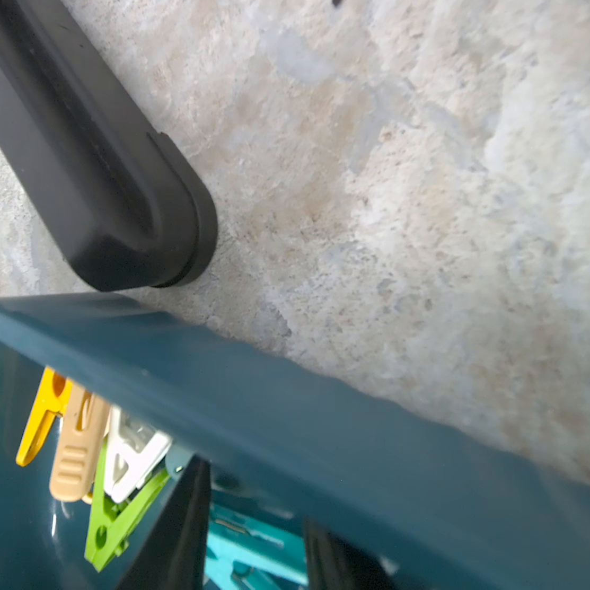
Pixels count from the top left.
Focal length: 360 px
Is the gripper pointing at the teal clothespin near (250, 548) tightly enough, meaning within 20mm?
No
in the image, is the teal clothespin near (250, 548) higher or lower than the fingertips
Lower
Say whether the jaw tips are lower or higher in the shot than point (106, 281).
Lower
